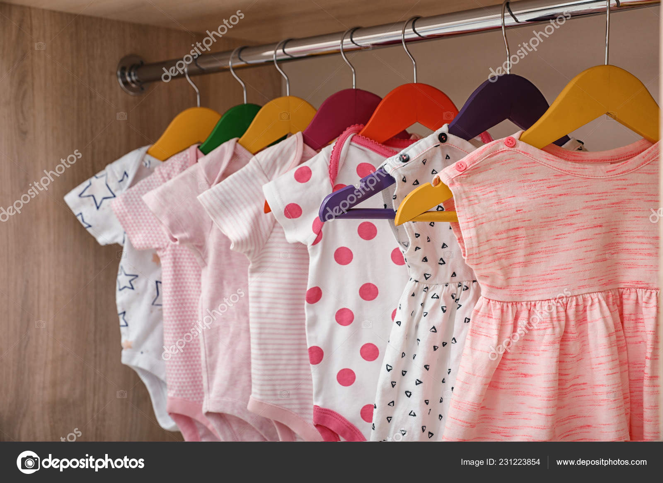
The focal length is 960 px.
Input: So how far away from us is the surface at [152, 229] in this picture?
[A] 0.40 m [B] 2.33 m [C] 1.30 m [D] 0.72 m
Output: C
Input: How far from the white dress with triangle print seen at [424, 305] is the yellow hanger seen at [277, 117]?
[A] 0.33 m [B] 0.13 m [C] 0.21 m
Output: A
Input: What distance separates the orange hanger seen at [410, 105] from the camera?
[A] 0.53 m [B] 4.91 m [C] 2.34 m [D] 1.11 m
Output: D
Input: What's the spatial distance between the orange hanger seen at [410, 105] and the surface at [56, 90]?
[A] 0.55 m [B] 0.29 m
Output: A
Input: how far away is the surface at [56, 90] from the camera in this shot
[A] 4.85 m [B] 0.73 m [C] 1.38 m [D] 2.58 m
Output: C
